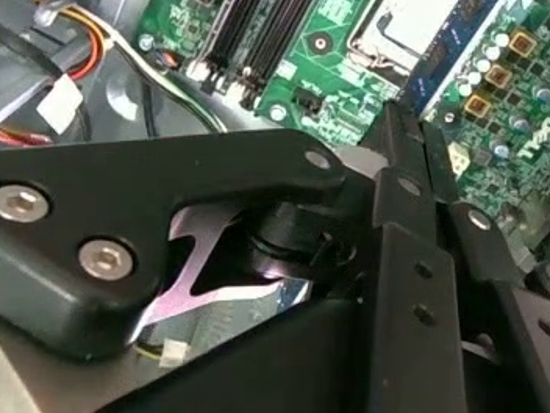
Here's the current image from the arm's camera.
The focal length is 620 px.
**Question:** The surface at (x=38, y=179) — depth?
**Answer:** around 3.3 inches

**Question:** Determine whether the surface at (x=347, y=89) is located at a distance greater than 20 inches from the camera.
**Answer:** nope

**Question:** Is the surface at (x=150, y=207) further away from the camera than the surface at (x=536, y=160)?
**Answer:** nope

**Question:** what depth is the surface at (x=372, y=385) at
**Answer:** around 2.7 inches

**Question:** Kindly provide the distance between the surface at (x=536, y=160) and the surface at (x=347, y=89).
**Answer:** around 4.2 inches

**Question:** In this picture, how far from the camera is the surface at (x=296, y=385)?
**Answer:** around 3.0 inches

